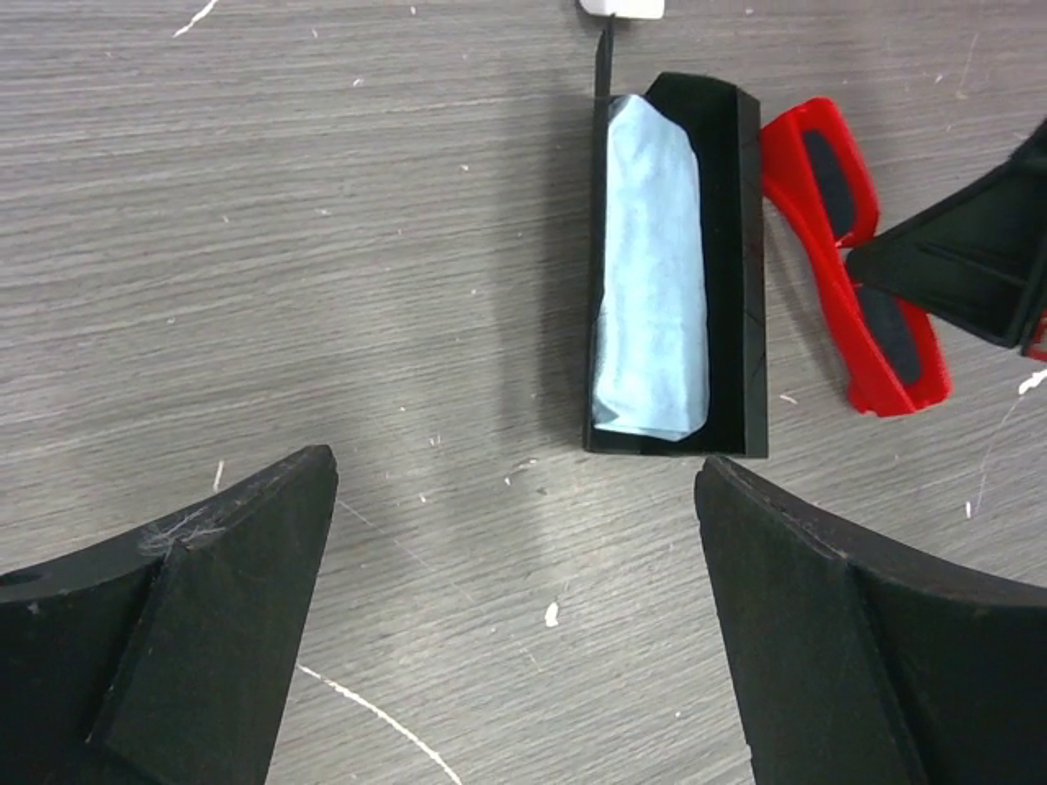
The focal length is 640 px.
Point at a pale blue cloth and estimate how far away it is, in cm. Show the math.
Location: (651, 350)
Opposite edges: (648, 434), (666, 119)
Size in pixels = sqrt((666 - 648)^2 + (434 - 119)^2) = 316 px
Actual size ≈ 13.6 cm
Distance = focal length * actual size / size in pixels = 640 * 13.6 / 316 = 27.5 cm
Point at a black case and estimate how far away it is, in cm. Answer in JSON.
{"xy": [717, 113], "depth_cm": 27.7}
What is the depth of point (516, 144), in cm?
27.4
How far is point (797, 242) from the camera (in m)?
0.315
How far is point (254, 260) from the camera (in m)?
0.237
